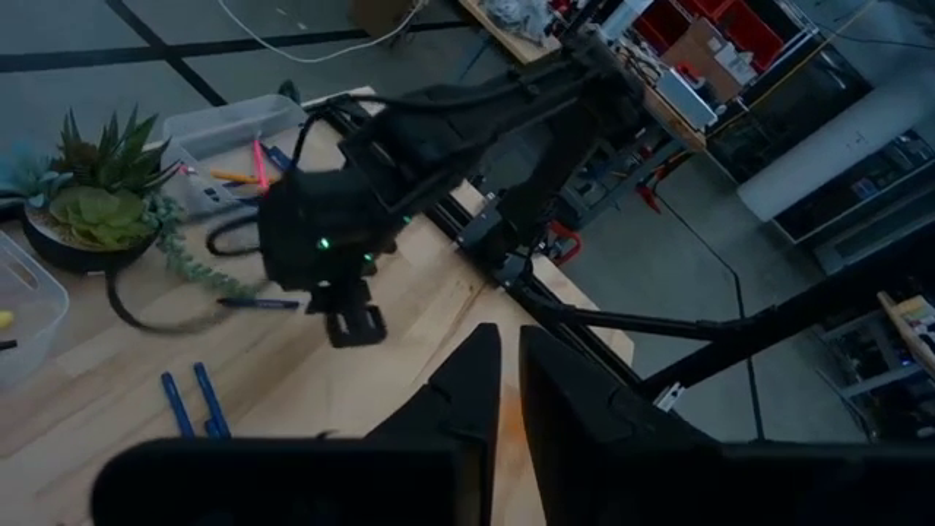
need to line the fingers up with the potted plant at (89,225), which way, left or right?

left

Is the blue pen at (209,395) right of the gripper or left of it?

left

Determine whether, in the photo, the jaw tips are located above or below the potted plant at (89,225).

below

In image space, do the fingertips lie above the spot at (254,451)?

yes

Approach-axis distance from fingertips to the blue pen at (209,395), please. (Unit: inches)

~10.8 inches

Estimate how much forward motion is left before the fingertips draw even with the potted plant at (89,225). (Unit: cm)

~27.8 centimetres

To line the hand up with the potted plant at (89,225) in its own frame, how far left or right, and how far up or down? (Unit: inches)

left: 12.9 inches and down: 1.8 inches

